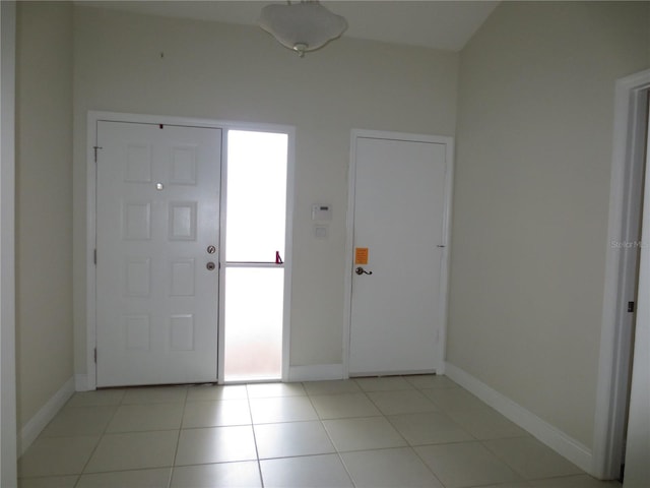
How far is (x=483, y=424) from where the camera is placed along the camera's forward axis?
2855mm

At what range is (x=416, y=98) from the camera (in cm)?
363

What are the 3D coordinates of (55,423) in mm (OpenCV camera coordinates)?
(-1763, 1172, 2686)

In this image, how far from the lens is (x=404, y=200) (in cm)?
364

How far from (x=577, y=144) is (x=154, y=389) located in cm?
346

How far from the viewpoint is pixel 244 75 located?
10.9 ft

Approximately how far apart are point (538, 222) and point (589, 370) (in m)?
0.95

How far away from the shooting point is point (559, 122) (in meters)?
2.58

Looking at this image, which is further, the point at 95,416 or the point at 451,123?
the point at 451,123

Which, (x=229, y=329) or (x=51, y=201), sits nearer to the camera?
(x=51, y=201)

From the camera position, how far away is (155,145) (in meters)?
3.22

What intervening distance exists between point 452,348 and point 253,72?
292cm

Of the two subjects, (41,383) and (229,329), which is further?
(229,329)

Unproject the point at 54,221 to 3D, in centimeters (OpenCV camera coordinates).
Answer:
(-183, -15, 278)

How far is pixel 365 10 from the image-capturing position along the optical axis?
3.20 meters

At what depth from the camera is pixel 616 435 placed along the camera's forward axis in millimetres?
2268

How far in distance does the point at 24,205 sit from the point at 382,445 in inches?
100

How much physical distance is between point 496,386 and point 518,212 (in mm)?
1319

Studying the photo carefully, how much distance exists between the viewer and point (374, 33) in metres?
3.43

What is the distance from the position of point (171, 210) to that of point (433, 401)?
2.56 metres

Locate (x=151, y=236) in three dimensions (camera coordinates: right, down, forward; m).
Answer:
(-1.37, -0.06, 3.26)
